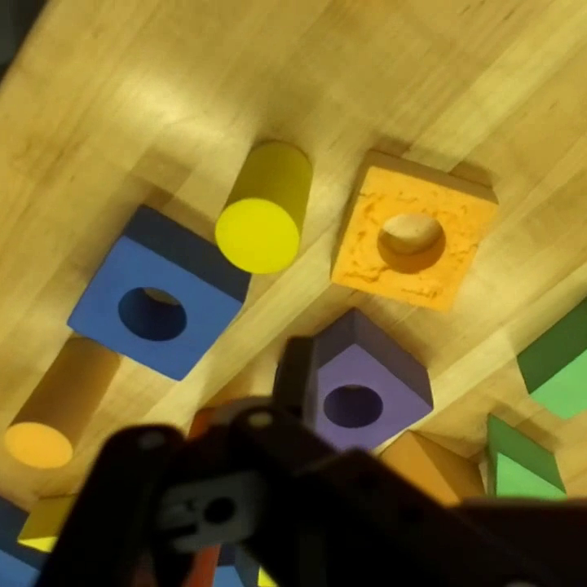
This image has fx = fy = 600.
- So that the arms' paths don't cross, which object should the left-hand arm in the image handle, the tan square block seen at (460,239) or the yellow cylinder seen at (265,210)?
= the yellow cylinder
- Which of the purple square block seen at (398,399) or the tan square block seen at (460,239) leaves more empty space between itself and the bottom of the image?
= the tan square block
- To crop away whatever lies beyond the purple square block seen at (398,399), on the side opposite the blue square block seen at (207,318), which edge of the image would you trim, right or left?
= right
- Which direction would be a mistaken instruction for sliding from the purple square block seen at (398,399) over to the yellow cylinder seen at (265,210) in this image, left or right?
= right
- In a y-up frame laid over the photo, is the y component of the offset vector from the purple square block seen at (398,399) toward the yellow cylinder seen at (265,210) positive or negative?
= positive
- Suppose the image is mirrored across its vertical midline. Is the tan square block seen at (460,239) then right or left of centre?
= left
